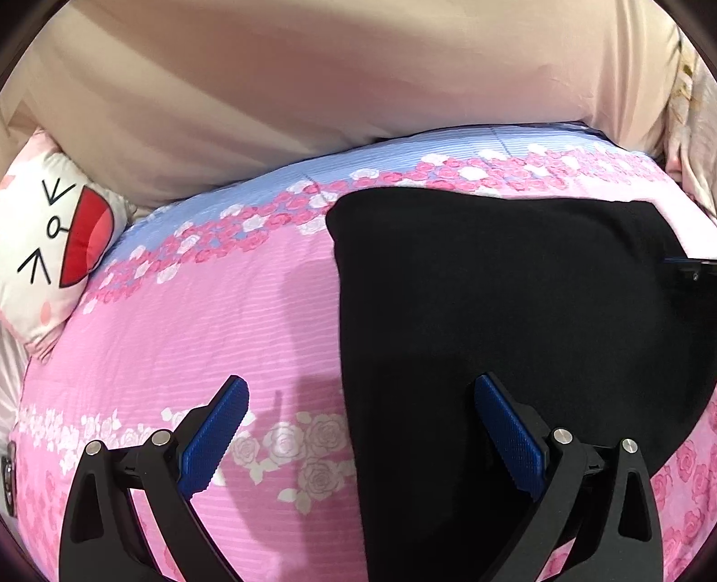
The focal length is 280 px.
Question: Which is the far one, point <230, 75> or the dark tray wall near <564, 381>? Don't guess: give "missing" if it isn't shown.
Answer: missing

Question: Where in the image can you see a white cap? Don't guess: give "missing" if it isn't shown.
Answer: missing

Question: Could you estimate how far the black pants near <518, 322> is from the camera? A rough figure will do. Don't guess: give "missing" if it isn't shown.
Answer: 5 inches

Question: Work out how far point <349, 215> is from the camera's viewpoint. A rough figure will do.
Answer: 8 inches

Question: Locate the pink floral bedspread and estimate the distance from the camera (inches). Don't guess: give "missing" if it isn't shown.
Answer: <201, 340>, 8 inches

